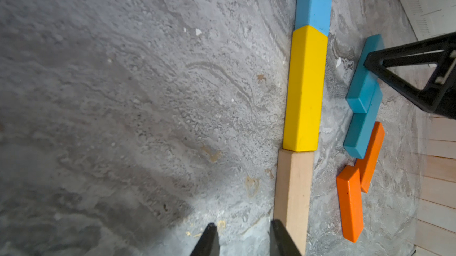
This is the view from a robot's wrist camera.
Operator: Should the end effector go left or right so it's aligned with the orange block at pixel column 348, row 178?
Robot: right
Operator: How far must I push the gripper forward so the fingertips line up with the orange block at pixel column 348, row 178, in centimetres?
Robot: ~9.2 cm
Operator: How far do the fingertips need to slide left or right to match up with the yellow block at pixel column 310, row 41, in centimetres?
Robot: right: 4.9 cm
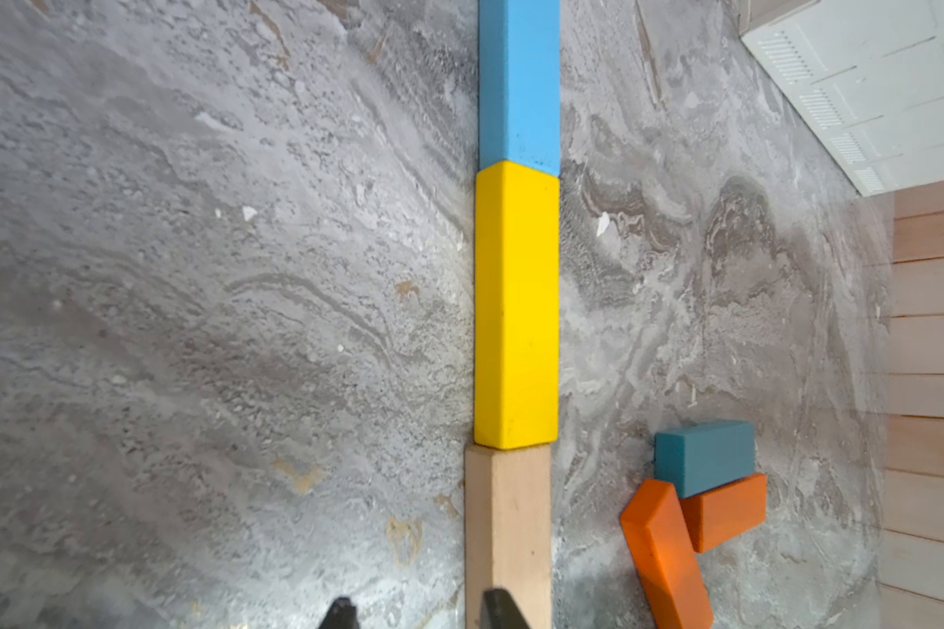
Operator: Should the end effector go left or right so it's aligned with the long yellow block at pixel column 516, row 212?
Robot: right
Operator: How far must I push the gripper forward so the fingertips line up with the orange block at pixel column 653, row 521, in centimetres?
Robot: ~8.9 cm
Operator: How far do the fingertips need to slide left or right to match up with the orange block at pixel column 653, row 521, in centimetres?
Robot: right: 10.4 cm
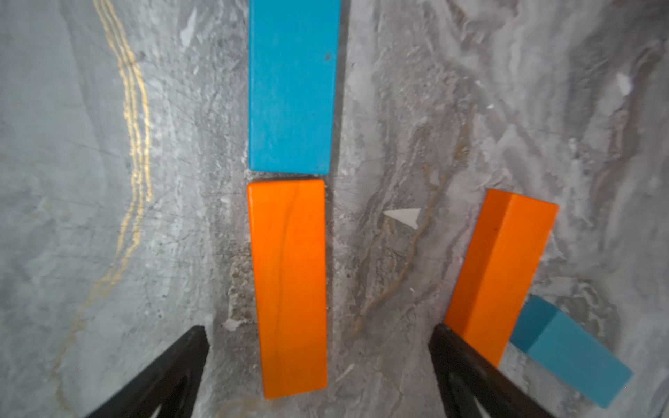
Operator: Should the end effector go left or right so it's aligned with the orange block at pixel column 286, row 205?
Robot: left
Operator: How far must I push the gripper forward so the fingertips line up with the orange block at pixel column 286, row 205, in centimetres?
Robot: ~1.6 cm
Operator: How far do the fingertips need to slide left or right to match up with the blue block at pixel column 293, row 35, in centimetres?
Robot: left: 1.0 cm
